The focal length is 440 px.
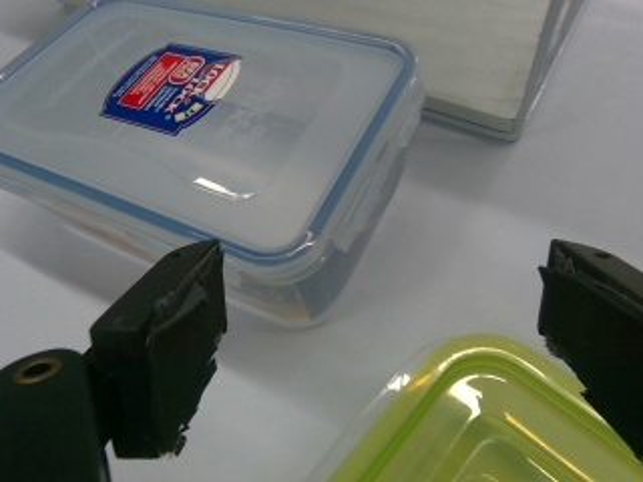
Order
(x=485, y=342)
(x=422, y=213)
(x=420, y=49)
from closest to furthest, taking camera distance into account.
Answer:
(x=485, y=342)
(x=422, y=213)
(x=420, y=49)

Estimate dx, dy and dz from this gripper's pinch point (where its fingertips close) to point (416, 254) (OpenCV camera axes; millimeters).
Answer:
(32, 0, 102)

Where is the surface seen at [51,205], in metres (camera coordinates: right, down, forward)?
(-0.110, -0.014, 0.184)

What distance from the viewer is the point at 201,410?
0.620 feet

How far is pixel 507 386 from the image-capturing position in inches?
6.84

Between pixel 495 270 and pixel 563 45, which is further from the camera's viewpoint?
pixel 563 45

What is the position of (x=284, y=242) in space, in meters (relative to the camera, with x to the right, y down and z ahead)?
(-0.012, 0.000, 0.146)

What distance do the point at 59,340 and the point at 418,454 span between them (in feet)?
0.573

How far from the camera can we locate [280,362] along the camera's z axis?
195 mm

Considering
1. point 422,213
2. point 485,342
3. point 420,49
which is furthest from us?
point 420,49

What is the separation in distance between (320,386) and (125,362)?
0.133 m

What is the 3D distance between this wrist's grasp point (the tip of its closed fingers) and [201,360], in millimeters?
50

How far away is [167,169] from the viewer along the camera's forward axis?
170 millimetres

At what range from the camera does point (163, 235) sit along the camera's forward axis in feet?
0.522

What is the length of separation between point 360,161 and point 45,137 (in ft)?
0.441

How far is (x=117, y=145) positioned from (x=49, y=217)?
0.112 meters

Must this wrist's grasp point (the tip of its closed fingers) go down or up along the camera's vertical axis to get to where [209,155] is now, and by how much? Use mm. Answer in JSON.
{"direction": "up", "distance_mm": 39}

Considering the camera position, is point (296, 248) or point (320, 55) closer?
point (296, 248)

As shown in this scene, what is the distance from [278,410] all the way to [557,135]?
0.682 ft

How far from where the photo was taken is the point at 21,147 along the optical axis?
18.8cm

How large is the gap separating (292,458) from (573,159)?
0.206m

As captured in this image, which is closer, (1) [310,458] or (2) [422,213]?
(1) [310,458]

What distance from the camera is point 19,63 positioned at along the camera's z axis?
219mm

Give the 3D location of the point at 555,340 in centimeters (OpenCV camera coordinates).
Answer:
(5.0, 2.1, 9.0)

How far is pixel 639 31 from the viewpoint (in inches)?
10.83

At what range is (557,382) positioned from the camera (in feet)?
0.546

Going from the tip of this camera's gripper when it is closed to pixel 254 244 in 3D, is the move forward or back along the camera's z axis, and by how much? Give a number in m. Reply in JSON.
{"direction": "forward", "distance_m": 0.035}
